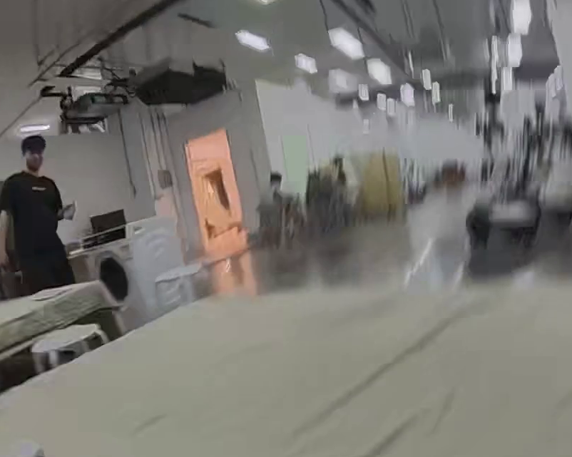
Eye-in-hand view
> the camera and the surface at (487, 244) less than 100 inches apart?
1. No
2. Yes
1
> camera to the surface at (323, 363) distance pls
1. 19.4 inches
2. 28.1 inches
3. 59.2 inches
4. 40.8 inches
2
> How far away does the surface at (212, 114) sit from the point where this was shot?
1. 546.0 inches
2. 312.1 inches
2
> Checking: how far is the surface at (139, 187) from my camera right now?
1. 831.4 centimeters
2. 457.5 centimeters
1
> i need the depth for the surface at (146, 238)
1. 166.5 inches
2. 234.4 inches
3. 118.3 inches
3
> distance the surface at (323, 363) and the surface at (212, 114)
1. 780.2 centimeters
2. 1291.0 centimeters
1
